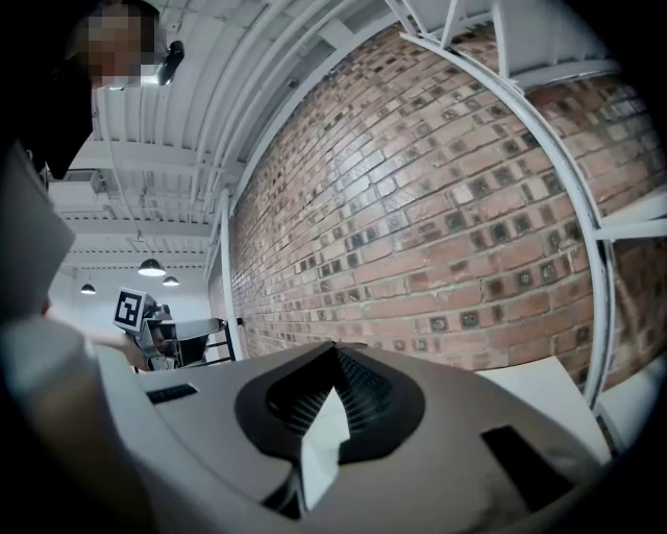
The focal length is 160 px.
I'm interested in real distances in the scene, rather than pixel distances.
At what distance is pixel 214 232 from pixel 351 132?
10.128 feet

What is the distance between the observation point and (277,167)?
0.98 meters

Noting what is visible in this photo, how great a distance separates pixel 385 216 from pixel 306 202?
1.410ft

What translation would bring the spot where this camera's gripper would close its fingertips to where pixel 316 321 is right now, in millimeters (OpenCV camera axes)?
(-75, 211, 592)

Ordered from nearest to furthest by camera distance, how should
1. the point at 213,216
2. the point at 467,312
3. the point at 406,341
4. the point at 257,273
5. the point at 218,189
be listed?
the point at 467,312 < the point at 406,341 < the point at 257,273 < the point at 218,189 < the point at 213,216

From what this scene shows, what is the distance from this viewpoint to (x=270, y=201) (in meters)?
1.04

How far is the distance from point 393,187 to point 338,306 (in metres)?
0.47

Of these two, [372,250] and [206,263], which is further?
[206,263]

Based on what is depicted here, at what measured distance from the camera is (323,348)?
0.10m

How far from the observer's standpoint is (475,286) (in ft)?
0.99

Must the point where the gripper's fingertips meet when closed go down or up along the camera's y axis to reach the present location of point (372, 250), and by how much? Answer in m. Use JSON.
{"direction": "up", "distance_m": 0.098}

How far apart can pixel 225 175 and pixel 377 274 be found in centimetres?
233.4

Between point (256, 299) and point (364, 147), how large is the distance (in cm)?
128.2

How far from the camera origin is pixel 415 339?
1.319 feet

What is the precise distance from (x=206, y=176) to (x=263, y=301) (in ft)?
6.52

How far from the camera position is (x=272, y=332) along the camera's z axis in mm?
1035

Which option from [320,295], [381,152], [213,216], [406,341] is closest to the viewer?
[406,341]

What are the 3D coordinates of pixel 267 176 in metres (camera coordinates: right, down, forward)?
(-0.529, -0.698, 1.100)

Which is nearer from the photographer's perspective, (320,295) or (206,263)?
(320,295)

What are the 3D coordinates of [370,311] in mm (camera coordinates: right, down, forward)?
(122, 156, 507)

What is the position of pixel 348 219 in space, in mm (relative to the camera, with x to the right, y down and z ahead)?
(54, -167, 567)

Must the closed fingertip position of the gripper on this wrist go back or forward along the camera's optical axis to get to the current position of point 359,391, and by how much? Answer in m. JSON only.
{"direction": "back", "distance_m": 0.032}

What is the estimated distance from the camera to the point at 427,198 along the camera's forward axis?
0.38 meters

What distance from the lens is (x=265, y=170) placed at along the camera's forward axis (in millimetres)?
1143

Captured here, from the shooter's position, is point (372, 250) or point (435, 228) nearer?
point (435, 228)

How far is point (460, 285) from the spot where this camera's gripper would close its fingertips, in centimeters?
38.9

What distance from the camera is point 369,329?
1.665 ft
